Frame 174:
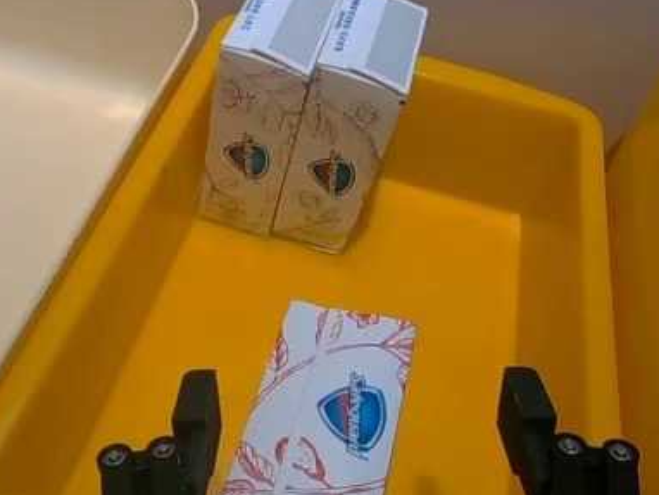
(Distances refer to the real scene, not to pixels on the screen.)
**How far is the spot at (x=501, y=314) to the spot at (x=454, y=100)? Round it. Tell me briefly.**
Just about 10cm.

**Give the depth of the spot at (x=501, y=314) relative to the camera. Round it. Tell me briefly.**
Looks like 31cm.

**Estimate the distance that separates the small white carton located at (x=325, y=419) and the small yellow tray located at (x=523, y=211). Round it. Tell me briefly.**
They're about 22cm apart.

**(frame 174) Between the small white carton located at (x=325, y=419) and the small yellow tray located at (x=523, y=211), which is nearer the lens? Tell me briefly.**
The small white carton is closer to the camera.

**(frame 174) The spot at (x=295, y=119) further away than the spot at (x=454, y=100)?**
nope

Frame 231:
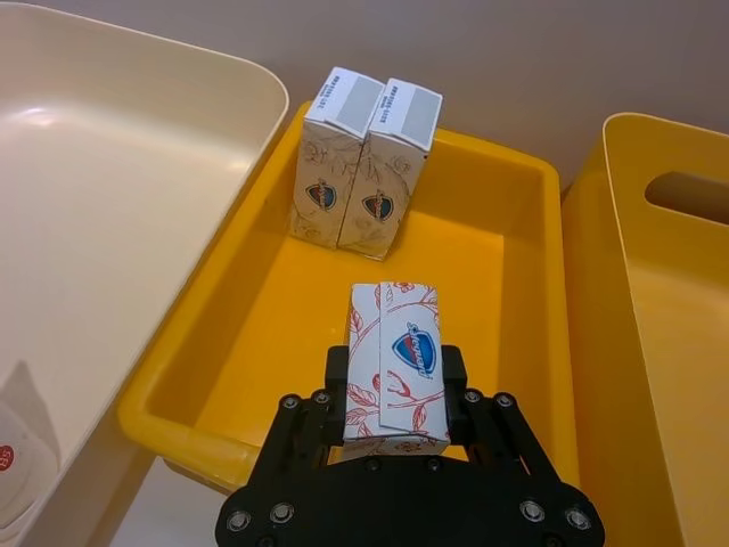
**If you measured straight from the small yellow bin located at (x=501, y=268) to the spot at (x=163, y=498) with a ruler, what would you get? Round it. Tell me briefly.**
Around 25cm.

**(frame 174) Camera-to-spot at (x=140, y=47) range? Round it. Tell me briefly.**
Roughly 34cm from the viewpoint.

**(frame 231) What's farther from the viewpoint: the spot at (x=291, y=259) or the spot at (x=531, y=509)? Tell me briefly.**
It's the spot at (x=291, y=259).

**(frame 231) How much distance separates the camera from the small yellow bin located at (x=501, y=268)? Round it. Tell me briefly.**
Maybe 33cm.

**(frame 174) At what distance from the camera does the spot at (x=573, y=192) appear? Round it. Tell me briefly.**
I'd say 29cm.

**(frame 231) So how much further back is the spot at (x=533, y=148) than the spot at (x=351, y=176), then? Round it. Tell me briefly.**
About 5cm.

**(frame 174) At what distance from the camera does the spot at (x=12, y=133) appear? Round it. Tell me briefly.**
34cm.

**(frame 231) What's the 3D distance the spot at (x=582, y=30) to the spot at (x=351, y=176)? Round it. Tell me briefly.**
Estimated: 15cm.

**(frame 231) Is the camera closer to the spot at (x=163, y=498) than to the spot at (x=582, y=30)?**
yep

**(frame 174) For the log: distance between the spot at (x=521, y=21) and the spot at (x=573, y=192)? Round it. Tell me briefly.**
About 8cm apart.

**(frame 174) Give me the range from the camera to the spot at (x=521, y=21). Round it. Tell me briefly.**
Around 30cm.

